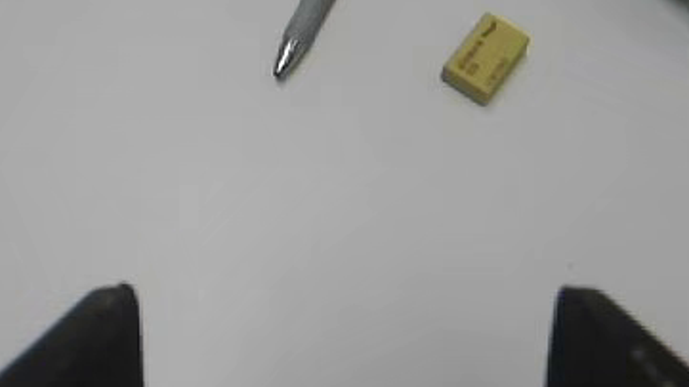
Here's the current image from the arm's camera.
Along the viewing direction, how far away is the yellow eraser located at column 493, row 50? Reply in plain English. The distance from the camera to the yellow eraser located at column 493, row 50 is 371 mm.
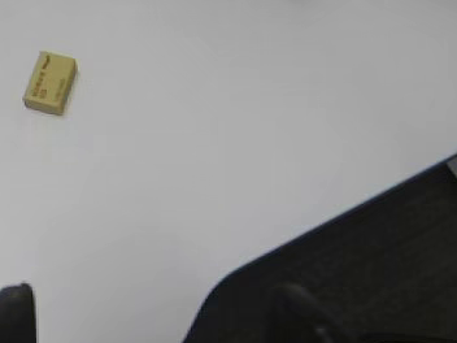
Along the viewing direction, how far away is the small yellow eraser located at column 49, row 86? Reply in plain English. The distance from the camera to the small yellow eraser located at column 49, row 86 is 351 mm.
